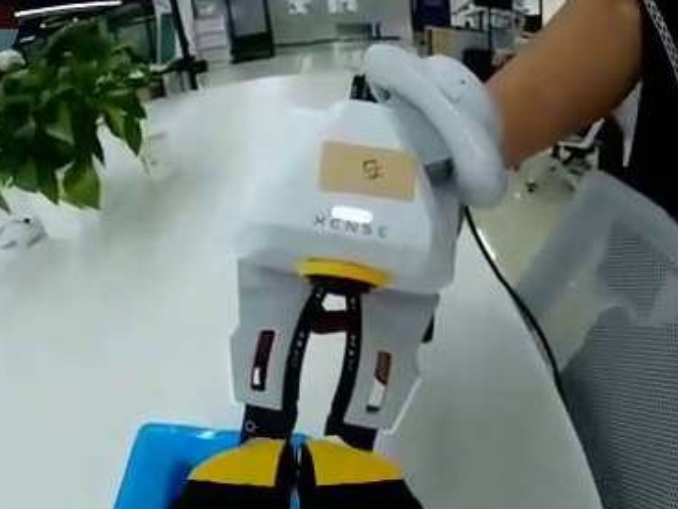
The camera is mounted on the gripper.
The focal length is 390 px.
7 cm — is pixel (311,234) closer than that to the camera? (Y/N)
N.
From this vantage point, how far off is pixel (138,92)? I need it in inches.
Estimated at 19.2 in.
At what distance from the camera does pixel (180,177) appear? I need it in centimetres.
That's 69.7 cm.
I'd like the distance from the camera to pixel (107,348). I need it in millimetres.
347 mm.
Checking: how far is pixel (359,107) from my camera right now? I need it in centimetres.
Depth: 11.3 cm.
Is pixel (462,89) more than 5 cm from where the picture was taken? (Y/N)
Y.
